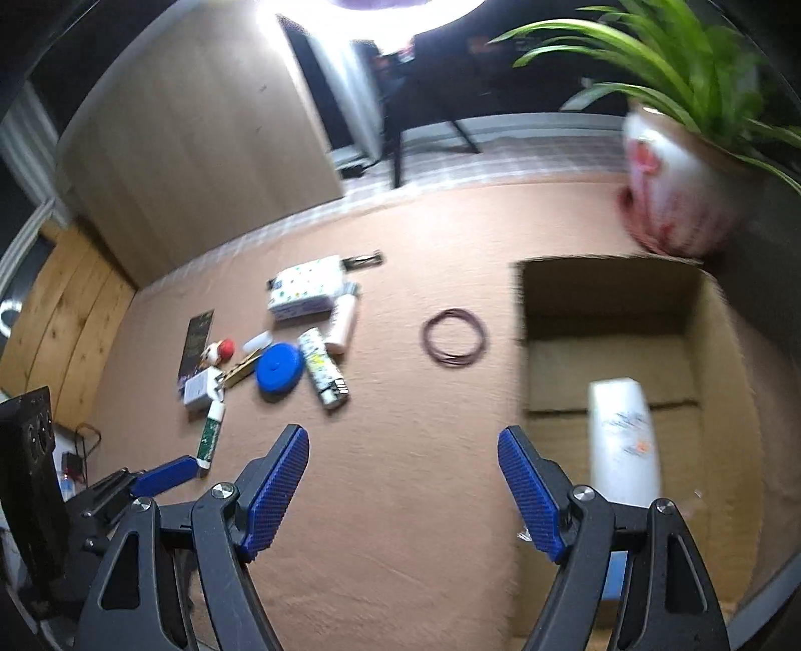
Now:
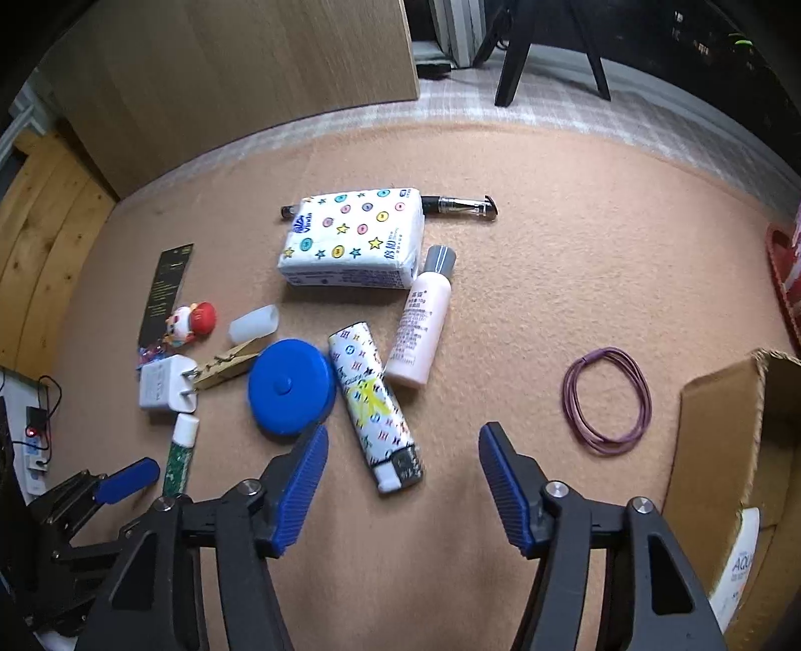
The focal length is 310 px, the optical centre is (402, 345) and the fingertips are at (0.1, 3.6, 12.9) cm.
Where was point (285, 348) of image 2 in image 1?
[274, 348]
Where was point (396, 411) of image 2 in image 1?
[331, 364]
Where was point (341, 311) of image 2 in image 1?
[304, 327]
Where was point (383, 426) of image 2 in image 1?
[324, 372]
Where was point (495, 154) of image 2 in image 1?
[388, 223]
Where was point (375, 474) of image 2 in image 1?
[322, 398]
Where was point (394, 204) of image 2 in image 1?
[326, 265]
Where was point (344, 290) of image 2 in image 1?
[306, 316]
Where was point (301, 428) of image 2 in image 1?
[283, 385]
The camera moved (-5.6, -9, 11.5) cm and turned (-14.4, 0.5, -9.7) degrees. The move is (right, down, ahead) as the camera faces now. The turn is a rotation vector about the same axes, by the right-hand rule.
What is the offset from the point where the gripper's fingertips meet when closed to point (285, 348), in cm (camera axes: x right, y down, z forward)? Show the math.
Match in image 1: (274, 348)
Lens distortion: small
Corrected for the turn = (274, 348) rotated by (14.4, -0.5, 9.7) degrees = (274, 246)
Shift in y = 246 − 348 = -102 px
Pixels from centre = 246 − 345 = -99 px
Depth = (focal length × move down − pixels from centre × move ahead) ÷ shift = (310 × (-9) − (-99) × 11.5) ÷ (-102) = (-2790 − (-1138.5)) ÷ (-102) = -1651.5 ÷ (-102) = 16.2 cm
Right of the camera ≈ -6.4 cm
Down from the camera ≈ 0.2 cm
From the fingertips = (right, down, depth) − fingertips = (-6.4, 0.2, 16.2) − (0.1, 3.6, 12.9) = (-6.5, -3.4, 3.3) cm
Between the fingers? no
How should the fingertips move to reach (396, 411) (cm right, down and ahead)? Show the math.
Match in image 1: (331, 364)
Lens distortion: small
Corrected for the turn = (331, 364) rotated by (14.4, -0.5, 9.7) degrees = (331, 273)
Shift in y = 273 − 411 = -138 px
Pixels from centre = 273 − 345 = -72 px
Depth = (focal length × move down − pixels from centre × move ahead) ÷ shift = (310 × (-9) − (-72) × 11.5) ÷ (-138) = (-2790 − (-828)) ÷ (-138) = -1962 ÷ (-138) = 14.2 cm
Right of the camera = (x − centre x) × depth ÷ focal length = (396 − 402) × 14.2 ÷ 310 = -0.3 cm
Down from the camera = (y − centre y) × depth ÷ focal length = (411 − 345) × 14.2 ÷ 310 = 3.0 cm
From the fingertips = (right, down, depth) − fingertips = (-0.3, 3.0, 14.2) − (0.1, 3.6, 12.9) = (-0.4, -0.6, 1.3) cm
Between the fingers? maybe
